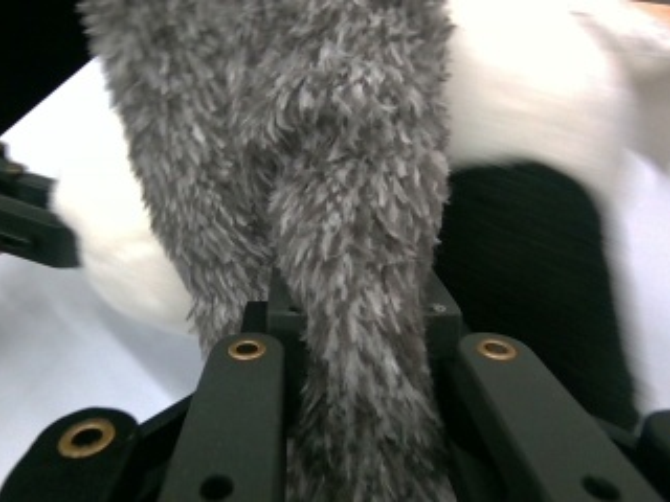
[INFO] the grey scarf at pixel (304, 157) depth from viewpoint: 0.083 m
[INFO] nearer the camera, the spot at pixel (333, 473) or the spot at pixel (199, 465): the spot at pixel (199, 465)
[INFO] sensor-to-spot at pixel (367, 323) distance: 0.074 m
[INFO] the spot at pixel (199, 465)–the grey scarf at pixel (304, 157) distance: 0.054 m
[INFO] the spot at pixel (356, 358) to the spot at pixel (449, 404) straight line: 0.017 m
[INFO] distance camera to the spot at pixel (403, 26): 0.078 m
